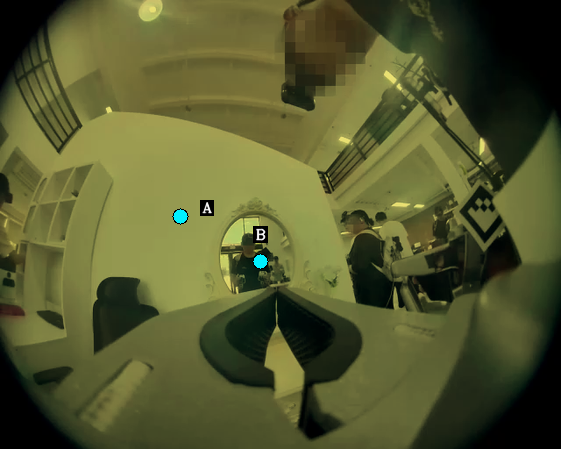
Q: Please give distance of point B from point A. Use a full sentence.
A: The Euclidean distance from point B to point A measures 0.586 metres.
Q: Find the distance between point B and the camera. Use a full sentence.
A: The depth of point B is 0.813 metres.
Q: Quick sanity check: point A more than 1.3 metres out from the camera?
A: no
